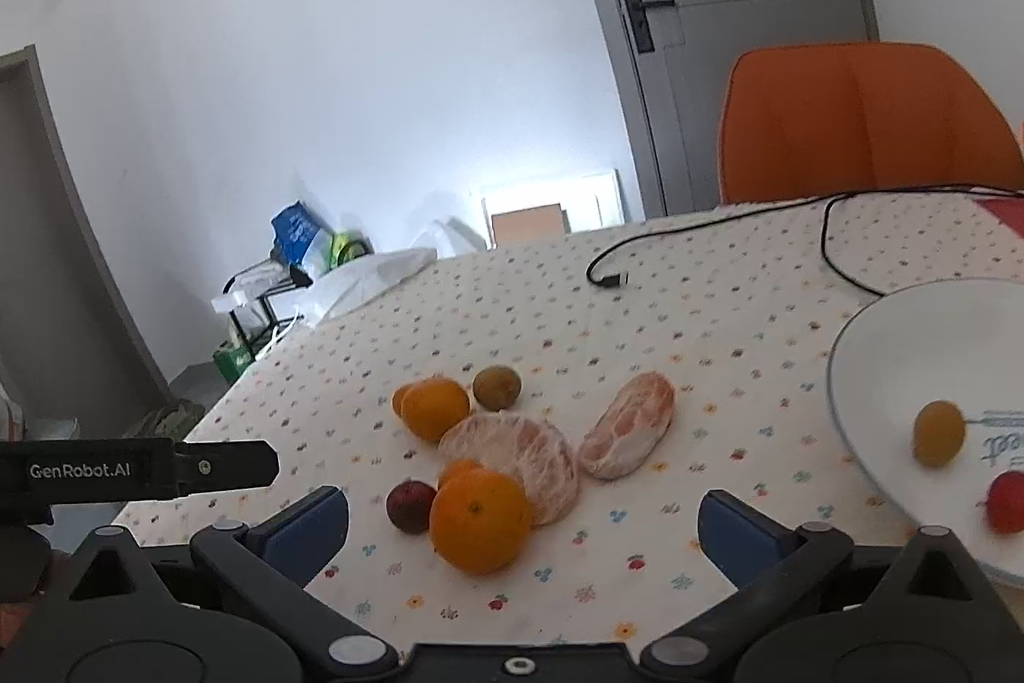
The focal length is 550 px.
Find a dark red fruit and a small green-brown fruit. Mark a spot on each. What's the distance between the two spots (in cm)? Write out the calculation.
Dark red fruit: at (410, 505), depth ≈ 24.8 cm
Small green-brown fruit: at (497, 387), depth ≈ 31.7 cm
Gap across the image ≈ 6.5 cm
Depth gap = 31.7 - 24.8 = 6.9 cm
Distance = sqrt(gap across the image^2 + depth gap^2) = sqrt(6.5^2 + 6.9^2) = 9.5 cm
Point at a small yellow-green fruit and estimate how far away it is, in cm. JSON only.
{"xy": [937, 433], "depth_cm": 17.9}
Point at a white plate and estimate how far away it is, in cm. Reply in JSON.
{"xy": [961, 332], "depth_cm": 22.5}
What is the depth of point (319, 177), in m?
1.90
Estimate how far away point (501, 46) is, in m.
1.54
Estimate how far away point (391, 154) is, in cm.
180.8
